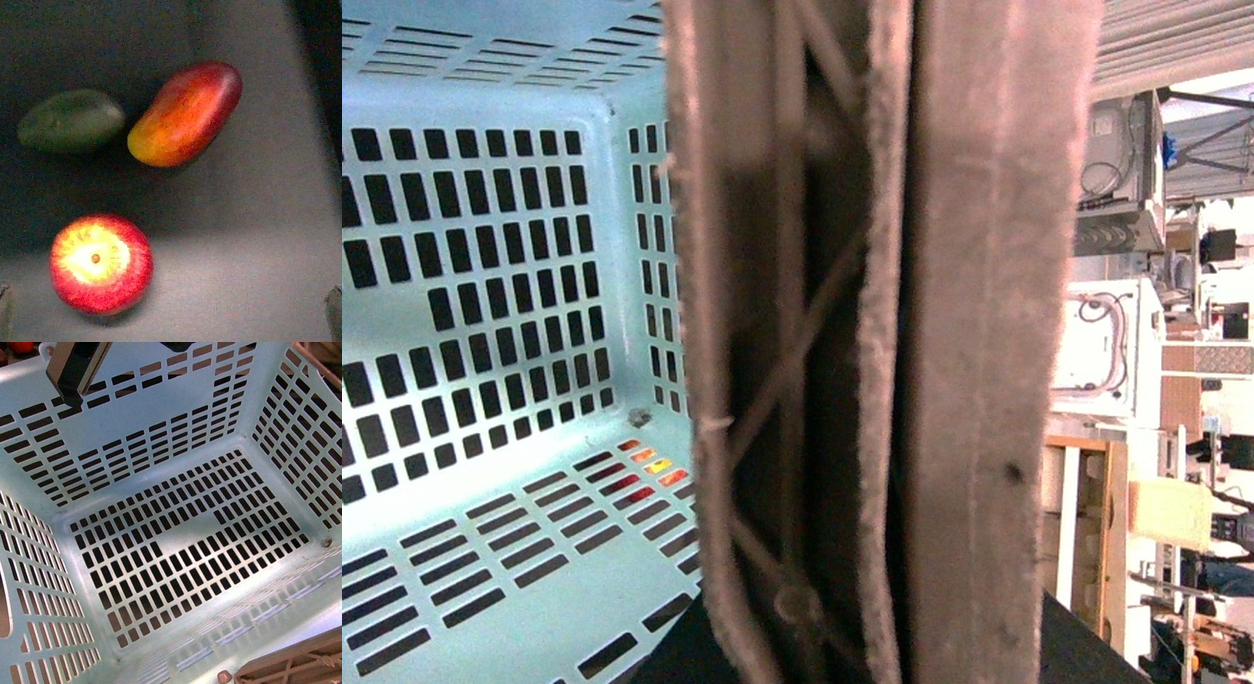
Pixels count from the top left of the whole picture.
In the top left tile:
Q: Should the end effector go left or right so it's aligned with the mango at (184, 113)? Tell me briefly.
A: Easy: right.
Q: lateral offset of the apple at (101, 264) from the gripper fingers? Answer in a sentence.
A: It comes to 4 cm left.
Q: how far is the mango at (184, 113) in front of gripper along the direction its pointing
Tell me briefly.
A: 25 cm forward.
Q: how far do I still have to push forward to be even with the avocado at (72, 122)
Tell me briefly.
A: Roughly 25 cm ahead of the tips.
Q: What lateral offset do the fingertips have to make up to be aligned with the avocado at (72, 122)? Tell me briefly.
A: Probably 7 cm left.
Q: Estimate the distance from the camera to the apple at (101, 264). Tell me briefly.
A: Depth: 27 cm.
